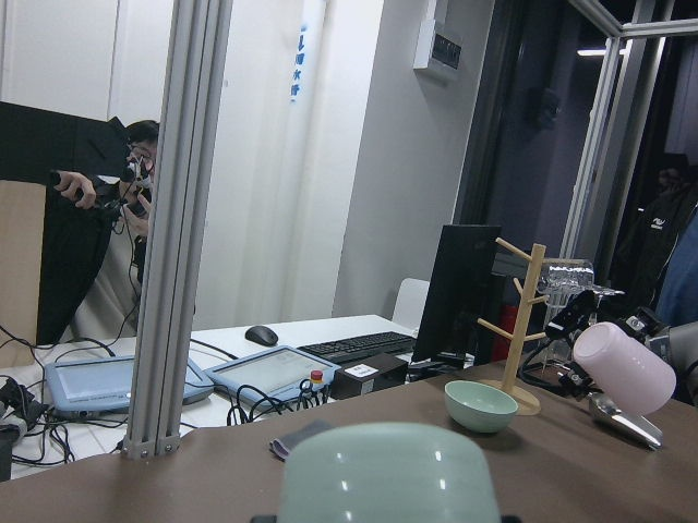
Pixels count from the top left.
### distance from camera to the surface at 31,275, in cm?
107.8 centimetres.

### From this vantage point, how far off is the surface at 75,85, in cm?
223.5 centimetres.

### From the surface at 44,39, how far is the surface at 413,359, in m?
2.074 metres.

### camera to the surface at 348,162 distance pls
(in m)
2.616 metres.

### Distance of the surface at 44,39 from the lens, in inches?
83.1 inches.

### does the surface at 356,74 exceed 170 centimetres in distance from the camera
Yes.

